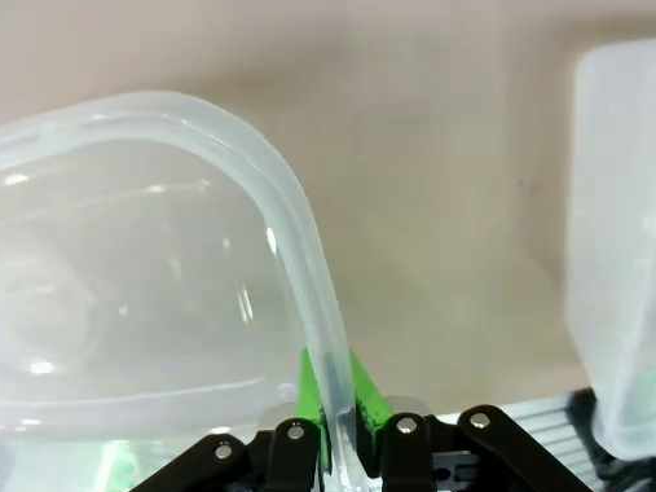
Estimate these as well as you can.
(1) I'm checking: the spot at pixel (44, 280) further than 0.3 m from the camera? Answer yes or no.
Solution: No
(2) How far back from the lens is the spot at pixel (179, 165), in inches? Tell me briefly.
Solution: The camera is separated from the spot at pixel (179, 165) by 7.5 in.
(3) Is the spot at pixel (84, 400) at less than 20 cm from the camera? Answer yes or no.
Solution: No
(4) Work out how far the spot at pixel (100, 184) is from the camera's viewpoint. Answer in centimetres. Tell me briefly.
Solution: The spot at pixel (100, 184) is at a depth of 19.1 cm.
